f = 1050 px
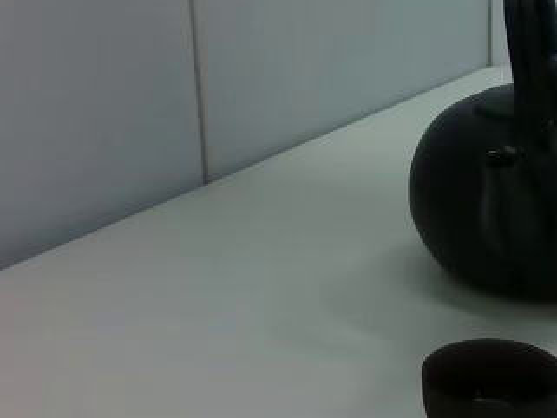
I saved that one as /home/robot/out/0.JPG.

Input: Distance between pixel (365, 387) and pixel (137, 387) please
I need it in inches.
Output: 3.7
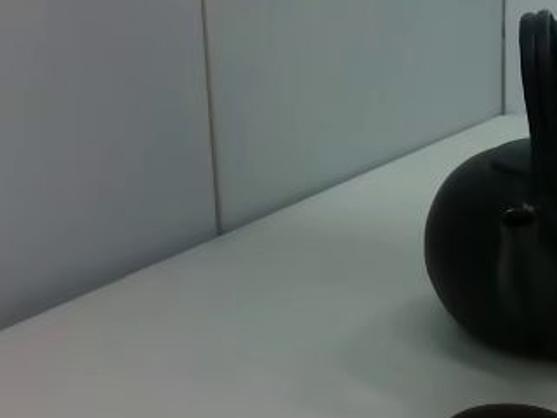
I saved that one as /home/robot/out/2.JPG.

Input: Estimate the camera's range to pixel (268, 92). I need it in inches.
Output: 27.9
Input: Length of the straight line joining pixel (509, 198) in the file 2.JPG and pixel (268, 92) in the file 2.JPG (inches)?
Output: 11.0
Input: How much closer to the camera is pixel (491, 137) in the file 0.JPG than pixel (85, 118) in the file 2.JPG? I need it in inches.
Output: 4.8
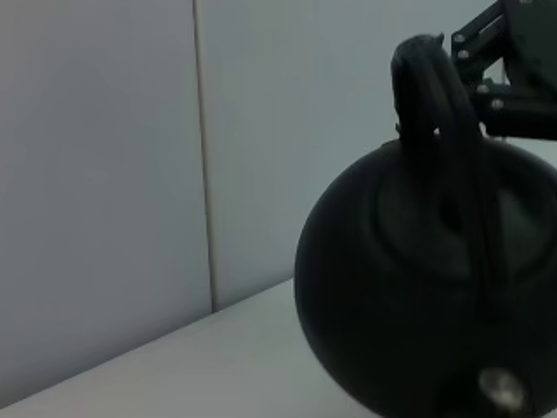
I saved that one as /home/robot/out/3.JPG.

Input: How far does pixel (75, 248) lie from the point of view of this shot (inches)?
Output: 22.9
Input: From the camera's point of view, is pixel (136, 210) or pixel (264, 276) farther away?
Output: pixel (264, 276)
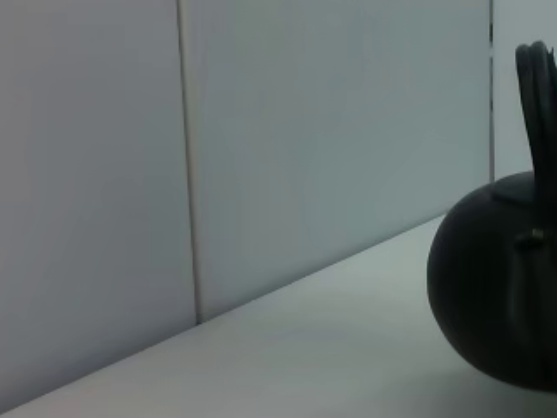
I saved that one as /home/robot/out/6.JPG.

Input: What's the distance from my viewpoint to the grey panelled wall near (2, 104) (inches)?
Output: 21.1
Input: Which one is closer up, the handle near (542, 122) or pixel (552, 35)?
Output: handle near (542, 122)
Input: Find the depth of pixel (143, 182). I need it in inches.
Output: 24.2
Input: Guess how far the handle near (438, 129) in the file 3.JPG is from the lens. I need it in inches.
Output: 14.1
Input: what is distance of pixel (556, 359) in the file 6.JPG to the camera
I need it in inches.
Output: 16.9
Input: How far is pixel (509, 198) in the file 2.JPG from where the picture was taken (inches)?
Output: 18.3
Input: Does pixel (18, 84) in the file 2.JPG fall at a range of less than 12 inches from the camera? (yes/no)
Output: No
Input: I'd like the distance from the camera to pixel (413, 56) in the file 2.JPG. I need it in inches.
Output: 33.3
